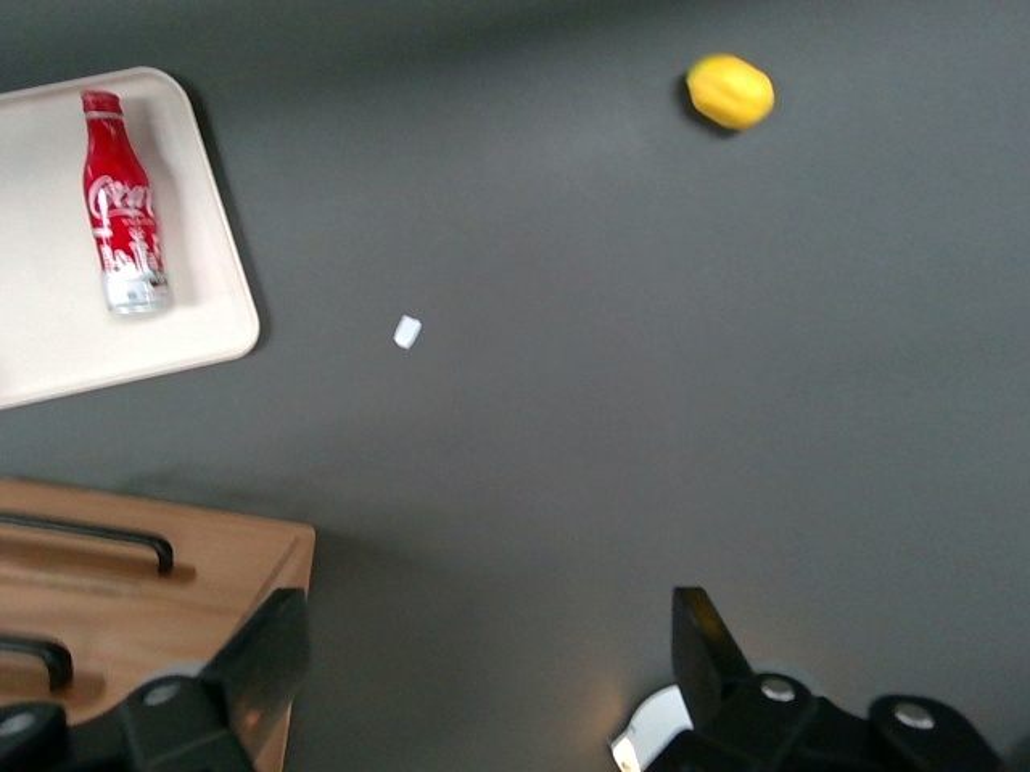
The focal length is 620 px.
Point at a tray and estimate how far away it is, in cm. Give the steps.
Pixel: (66, 344)
Endpoints: (69, 83), (133, 380)
Apparent size = sqrt((133 - 69)**2 + (380 - 83)**2) = 304 px
Actual size ~ 27.9 cm
Distance = focal length * actual size / apparent size = 620 * 27.9 / 304 = 56.9 cm
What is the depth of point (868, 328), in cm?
66.4
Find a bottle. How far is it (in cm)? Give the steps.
Pixel: (119, 205)
Endpoints: (98, 92), (140, 310)
Apparent size = sqrt((140 - 98)**2 + (310 - 92)**2) = 222 px
Actual size ~ 19.0 cm
Distance = focal length * actual size / apparent size = 620 * 19.0 / 222 = 53.1 cm
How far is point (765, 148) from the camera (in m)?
0.614
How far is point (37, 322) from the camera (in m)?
0.604
